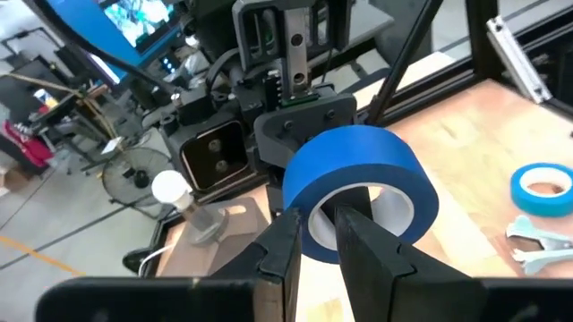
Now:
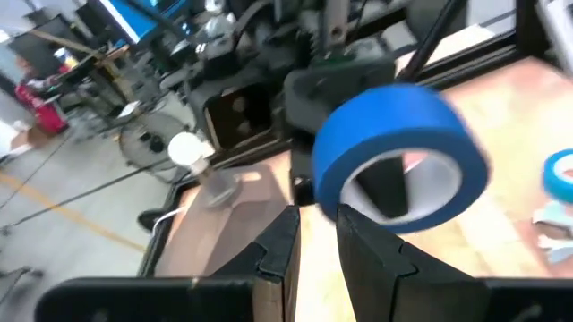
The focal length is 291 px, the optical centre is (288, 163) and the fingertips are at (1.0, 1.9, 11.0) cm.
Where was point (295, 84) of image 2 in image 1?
[264, 126]
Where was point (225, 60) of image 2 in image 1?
[199, 105]
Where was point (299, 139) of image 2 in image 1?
[273, 173]
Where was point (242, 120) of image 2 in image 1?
[218, 159]
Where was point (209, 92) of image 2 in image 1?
[185, 136]
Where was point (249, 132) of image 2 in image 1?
[226, 170]
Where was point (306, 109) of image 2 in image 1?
[276, 148]
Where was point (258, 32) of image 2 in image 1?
[232, 73]
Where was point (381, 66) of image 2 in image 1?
[342, 105]
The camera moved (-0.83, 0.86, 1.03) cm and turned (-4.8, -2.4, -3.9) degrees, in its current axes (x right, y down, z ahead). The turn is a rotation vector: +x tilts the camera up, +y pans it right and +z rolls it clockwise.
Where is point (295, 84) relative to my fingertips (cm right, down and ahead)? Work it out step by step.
Match in image 1: (264, 126)
Lens distortion: small
Corrected for the turn = (264, 126) rotated by (4.8, 2.4, 3.9) degrees = (279, 100)
Parallax in x = 279 - 295 = -16 px
Pixels from centre = 279 - 288 = -9 px
Depth = (focal length * move right - pixels from centre * move ahead) / parallax = (291 * (-0.83) - (-9) * 1.03) / (-16) = (-241.53 - (-9.27)) / (-16) = -232.26 / (-16) = 14.5 cm
Right of the camera = (x - centre x) * depth / focal length = (295 - 288) * 14.5 / 291 = 0.3 cm
Down from the camera = (y - centre y) * depth / focal length = (84 - 163) * 14.5 / 291 = -3.9 cm
From the fingertips = (right, down, depth) - fingertips = (0.3, -3.9, 14.5) - (1.0, 1.9, 11.0) = (-0.7, -5.8, 3.5) cm
Between the fingers? no
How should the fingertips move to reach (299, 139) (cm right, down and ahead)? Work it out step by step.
Match in image 1: (273, 173)
Lens distortion: small
Corrected for the turn = (273, 173) rotated by (4.8, 2.4, 3.9) degrees = (285, 148)
Parallax in x = 285 - 299 = -14 px
Pixels from centre = 285 - 288 = -3 px
Depth = (focal length * move right - pixels from centre * move ahead) / parallax = (291 * (-0.83) - (-3) * 1.03) / (-14) = (-241.53 - (-3.09)) / (-14) = -238.44 / (-14) = 17.0 cm
Right of the camera = (x - centre x) * depth / focal length = (299 - 288) * 17.0 / 291 = 0.6 cm
Down from the camera = (y - centre y) * depth / focal length = (139 - 163) * 17.0 / 291 = -1.4 cm
From the fingertips = (right, down, depth) - fingertips = (0.6, -1.4, 17.0) - (1.0, 1.9, 11.0) = (-0.4, -3.3, 6.0) cm
Between the fingers? no
